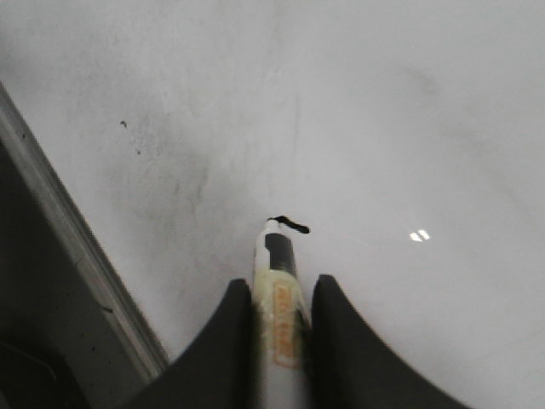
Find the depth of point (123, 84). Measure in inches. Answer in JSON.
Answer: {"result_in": 8.9}
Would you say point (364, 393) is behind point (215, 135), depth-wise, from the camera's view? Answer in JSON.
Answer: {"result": false}
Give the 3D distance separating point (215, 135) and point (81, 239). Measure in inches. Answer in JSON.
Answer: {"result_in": 4.0}
